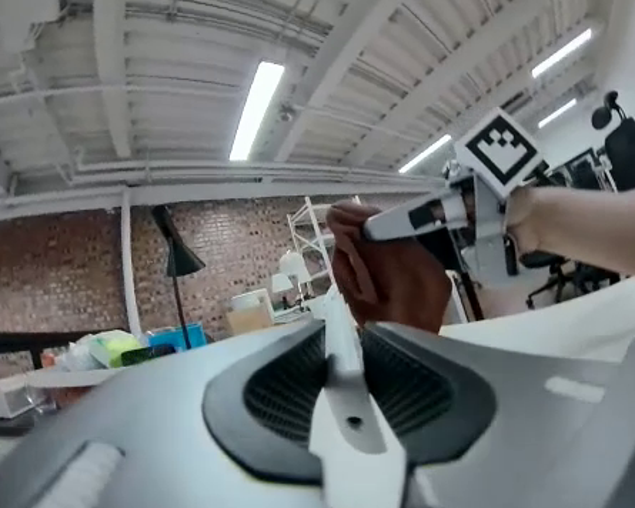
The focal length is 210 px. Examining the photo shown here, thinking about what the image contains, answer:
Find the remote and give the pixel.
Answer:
(344, 374)

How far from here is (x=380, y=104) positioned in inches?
101.49

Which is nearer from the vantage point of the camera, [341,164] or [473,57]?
[473,57]

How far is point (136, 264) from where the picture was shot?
209.4 cm

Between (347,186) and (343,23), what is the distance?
2.920 metres

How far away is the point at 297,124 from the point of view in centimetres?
218.0

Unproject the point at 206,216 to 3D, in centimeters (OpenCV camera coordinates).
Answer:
(-146.3, -45.8, 265.5)

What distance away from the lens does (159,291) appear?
7.097ft

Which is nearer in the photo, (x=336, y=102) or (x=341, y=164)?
(x=336, y=102)

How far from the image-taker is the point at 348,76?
196.9cm

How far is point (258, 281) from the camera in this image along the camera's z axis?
2.784 meters

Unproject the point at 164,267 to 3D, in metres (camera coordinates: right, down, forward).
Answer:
(-1.749, 0.205, 2.259)

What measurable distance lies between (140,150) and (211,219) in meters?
1.267

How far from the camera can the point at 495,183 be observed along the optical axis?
0.140 metres

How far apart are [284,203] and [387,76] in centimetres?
234.8

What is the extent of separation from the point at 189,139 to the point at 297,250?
2061 mm

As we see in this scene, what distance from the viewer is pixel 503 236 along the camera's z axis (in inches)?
6.09

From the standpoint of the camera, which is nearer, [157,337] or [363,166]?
[157,337]
